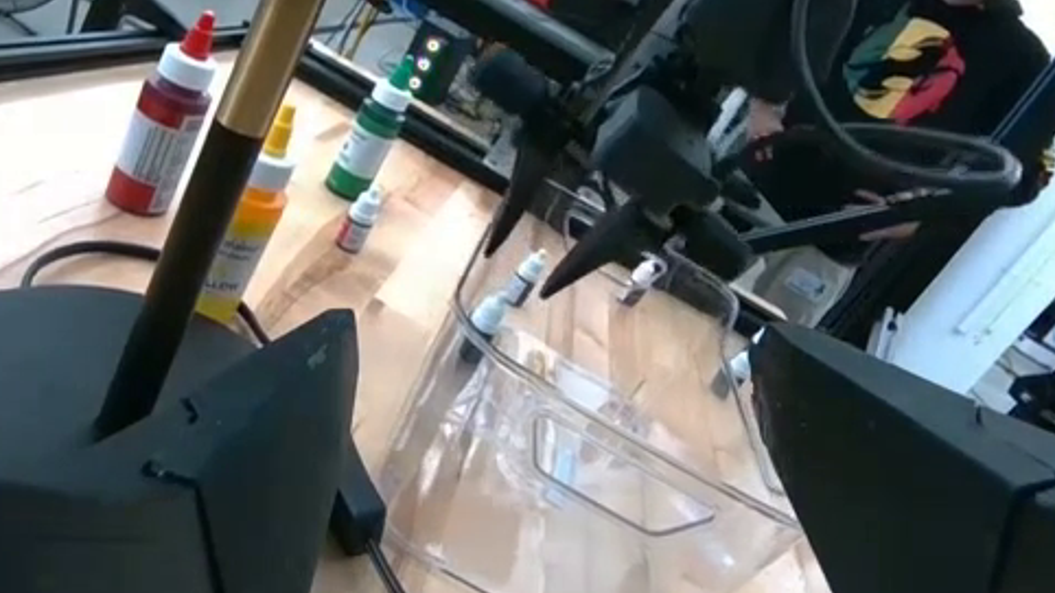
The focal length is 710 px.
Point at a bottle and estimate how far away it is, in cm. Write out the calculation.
Pixel: (174, 101)
Edges: (134, 214), (206, 12)
Apparent size = √((206 - 134)² + (214 - 12)²) = 214 px
Actual size ≈ 12.6 cm
Depth = focal length · actual size / apparent size = 710 · 12.6 / 214 = 41.8 cm
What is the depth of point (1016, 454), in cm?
6.5
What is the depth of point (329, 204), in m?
0.559
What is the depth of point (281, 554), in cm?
7.7
